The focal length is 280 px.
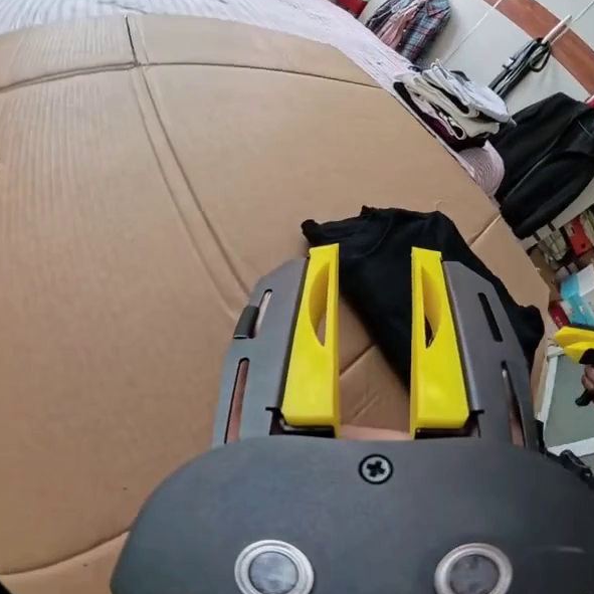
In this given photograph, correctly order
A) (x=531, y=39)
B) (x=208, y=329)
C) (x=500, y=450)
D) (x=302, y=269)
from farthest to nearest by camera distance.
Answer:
(x=531, y=39) → (x=208, y=329) → (x=302, y=269) → (x=500, y=450)

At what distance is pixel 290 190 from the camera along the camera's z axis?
0.316 m

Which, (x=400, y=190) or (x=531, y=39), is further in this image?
(x=531, y=39)

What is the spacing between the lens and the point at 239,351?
8.7cm

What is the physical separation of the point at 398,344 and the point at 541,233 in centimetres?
197.0

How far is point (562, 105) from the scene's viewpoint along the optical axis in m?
0.885

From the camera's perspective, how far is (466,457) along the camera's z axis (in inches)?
1.81

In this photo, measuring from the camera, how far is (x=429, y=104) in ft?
2.211

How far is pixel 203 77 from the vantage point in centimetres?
35.7

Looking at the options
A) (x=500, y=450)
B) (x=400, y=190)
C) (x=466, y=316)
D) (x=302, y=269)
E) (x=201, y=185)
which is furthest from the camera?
(x=400, y=190)

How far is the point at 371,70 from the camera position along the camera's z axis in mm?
742

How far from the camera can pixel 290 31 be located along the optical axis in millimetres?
652

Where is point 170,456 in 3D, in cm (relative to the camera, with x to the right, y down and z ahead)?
(-9.0, 10.8, 17.2)

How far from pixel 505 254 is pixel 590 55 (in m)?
1.885

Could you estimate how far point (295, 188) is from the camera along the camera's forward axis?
1.049 ft

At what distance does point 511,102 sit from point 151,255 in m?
2.151

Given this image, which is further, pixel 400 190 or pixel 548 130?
pixel 548 130

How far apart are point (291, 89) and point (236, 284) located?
0.411m

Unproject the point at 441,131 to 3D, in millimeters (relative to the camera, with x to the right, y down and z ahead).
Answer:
(423, -501, 677)

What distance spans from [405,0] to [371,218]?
2.331 metres

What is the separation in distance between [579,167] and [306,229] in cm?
185.5

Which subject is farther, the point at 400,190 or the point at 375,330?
the point at 400,190

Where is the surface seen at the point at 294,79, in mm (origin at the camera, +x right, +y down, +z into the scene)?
(-27, -423, 460)
